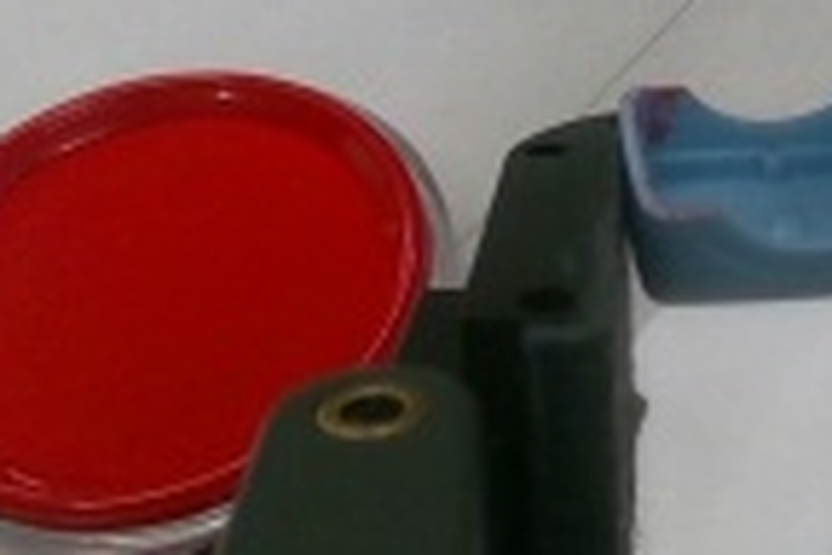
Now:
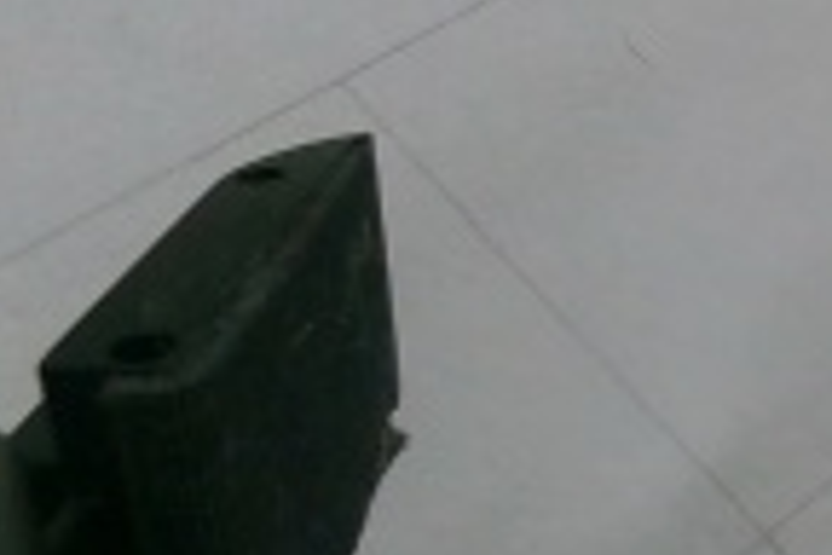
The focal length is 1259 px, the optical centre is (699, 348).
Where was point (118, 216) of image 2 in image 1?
out of view
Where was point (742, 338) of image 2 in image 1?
out of view
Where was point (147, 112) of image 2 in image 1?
out of view
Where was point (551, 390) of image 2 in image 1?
out of view
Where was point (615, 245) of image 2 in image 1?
out of view
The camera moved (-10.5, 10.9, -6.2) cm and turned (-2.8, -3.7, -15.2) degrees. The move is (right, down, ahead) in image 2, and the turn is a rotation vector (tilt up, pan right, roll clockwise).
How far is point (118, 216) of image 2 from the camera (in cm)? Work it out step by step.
Same point in image 1: out of view, so can't triangulate
Depth by eye ~ 16.8 cm
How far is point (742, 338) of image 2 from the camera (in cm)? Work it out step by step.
Same point in image 1: out of view, so can't triangulate
Depth by eye ~ 16.7 cm
